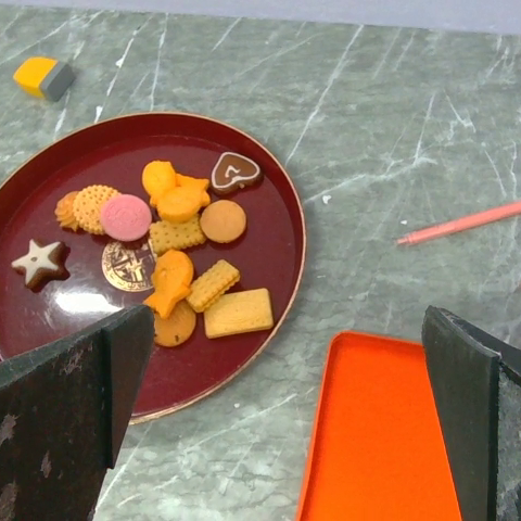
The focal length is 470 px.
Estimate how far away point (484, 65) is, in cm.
52.4
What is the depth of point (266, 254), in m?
0.423
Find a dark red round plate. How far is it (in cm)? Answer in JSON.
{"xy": [53, 327], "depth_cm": 40.0}
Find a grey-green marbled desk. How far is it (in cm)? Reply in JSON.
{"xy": [444, 109], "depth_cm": 49.7}
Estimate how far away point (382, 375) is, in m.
0.373
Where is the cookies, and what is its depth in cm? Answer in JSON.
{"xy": [172, 232], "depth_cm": 42.4}
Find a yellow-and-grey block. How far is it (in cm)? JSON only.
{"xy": [42, 77], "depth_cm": 50.7}
